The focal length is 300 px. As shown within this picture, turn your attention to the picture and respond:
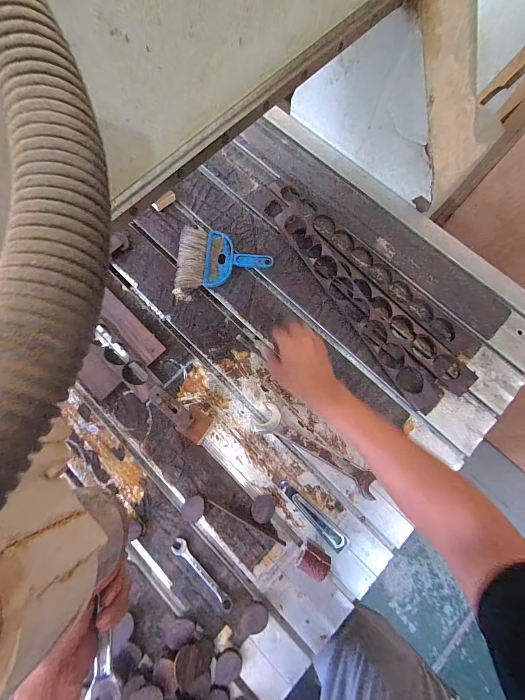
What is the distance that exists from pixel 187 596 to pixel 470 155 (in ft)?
3.19

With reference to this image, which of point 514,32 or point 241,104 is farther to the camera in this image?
point 514,32

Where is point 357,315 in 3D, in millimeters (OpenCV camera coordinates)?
(183, -66, 580)

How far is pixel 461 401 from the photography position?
55.5 cm

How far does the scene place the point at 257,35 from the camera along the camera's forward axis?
0.27 meters

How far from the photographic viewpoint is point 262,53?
11.18 inches

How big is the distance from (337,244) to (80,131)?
1.977 ft

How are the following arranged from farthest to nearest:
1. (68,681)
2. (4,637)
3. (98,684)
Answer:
(98,684)
(68,681)
(4,637)

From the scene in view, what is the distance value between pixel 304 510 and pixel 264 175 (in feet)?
2.24

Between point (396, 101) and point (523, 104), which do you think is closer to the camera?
point (396, 101)

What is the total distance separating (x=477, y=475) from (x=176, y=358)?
135.9 centimetres

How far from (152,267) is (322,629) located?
703mm

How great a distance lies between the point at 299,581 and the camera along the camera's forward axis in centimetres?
48.6

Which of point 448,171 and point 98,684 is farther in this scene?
point 448,171

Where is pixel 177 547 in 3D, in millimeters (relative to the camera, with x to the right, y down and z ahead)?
(-139, 322, 494)

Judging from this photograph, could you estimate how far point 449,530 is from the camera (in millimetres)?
321

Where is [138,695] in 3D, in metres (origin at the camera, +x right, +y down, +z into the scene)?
(-0.174, 0.483, 0.423)

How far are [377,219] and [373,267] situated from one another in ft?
0.39

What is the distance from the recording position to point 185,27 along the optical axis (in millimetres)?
223

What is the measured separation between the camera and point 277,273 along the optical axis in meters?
0.62

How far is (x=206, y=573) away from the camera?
19.16 inches

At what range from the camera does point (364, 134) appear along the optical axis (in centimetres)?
62.0

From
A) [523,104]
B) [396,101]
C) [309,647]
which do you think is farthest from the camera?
[523,104]
